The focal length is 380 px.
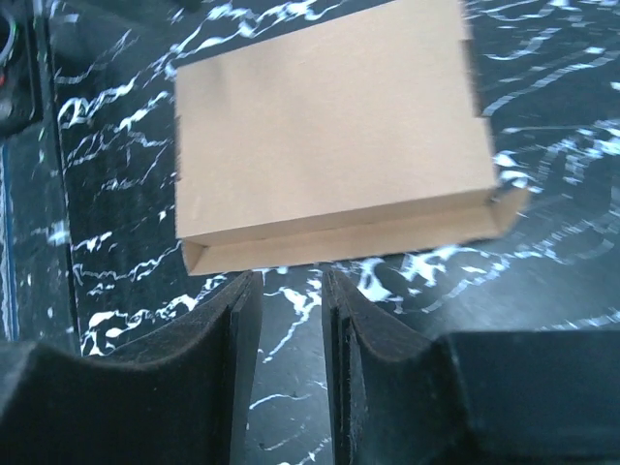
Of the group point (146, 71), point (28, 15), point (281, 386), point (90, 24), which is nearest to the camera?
point (281, 386)

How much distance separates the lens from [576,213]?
21.4 centimetres

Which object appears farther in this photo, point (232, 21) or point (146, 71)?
point (146, 71)

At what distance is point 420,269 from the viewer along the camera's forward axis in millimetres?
235

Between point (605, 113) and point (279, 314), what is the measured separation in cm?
23.2

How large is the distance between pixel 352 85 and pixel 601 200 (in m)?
0.157

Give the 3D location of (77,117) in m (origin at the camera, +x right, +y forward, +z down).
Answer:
(-0.217, 0.352, -0.110)

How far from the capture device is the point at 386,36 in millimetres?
233

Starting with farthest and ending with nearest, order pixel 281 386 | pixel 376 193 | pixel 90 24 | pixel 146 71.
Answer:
pixel 90 24 > pixel 146 71 > pixel 281 386 > pixel 376 193

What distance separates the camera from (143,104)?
1.077 feet

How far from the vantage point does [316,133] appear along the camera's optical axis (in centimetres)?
23.6

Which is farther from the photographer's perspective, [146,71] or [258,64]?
[146,71]

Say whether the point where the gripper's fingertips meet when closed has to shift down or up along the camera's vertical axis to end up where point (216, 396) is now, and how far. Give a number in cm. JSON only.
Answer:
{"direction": "down", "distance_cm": 1.9}

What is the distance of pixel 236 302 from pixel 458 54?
0.195 m

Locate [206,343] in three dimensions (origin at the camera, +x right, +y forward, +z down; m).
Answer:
(-0.022, 0.079, 0.022)

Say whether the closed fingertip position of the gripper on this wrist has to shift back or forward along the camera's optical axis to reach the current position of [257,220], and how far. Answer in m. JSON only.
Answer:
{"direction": "forward", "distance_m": 0.089}

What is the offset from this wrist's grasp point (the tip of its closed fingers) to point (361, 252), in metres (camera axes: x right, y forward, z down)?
(0.041, 0.097, -0.006)

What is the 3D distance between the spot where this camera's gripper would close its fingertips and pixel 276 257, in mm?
114

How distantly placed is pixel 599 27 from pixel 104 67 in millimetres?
388

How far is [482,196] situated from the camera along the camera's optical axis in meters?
0.212

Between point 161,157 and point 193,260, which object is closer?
point 193,260

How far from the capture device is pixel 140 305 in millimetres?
295

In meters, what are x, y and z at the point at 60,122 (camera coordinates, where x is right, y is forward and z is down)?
(-0.238, 0.358, -0.108)

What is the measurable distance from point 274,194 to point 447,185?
0.333 ft

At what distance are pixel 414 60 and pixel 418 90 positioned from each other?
2.0 cm

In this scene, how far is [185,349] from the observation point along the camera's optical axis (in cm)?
7.3

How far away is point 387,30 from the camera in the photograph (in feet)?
0.766
